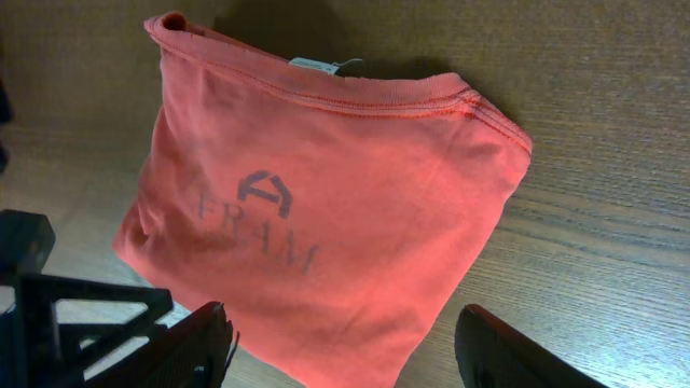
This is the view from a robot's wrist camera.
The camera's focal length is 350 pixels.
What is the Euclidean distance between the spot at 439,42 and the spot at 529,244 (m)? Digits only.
0.13
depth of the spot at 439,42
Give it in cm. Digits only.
21
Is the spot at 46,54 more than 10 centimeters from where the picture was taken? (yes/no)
yes
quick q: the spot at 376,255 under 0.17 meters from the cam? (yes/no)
no
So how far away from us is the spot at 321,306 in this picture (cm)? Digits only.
23
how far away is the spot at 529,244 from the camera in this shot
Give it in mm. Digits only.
202
